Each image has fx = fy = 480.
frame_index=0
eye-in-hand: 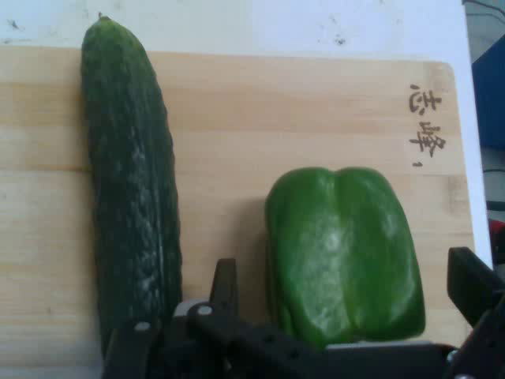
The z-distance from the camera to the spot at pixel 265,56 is 27.3cm.
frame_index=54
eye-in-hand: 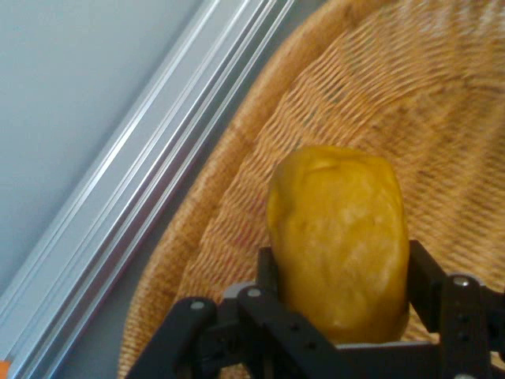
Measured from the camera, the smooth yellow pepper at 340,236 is 15.8cm away.
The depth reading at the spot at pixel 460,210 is 28.0cm.
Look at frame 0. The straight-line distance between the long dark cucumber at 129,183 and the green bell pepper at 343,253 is 9.6cm.
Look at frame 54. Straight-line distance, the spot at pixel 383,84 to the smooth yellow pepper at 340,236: 17.8cm.
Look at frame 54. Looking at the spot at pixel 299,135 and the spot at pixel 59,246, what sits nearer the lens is the spot at pixel 299,135.
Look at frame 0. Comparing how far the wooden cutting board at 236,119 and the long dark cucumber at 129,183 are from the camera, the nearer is the long dark cucumber.
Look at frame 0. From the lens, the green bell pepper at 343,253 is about 19.8cm away.
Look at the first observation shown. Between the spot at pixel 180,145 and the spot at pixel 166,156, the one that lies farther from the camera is the spot at pixel 180,145.
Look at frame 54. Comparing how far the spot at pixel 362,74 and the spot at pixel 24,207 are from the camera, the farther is the spot at pixel 24,207.
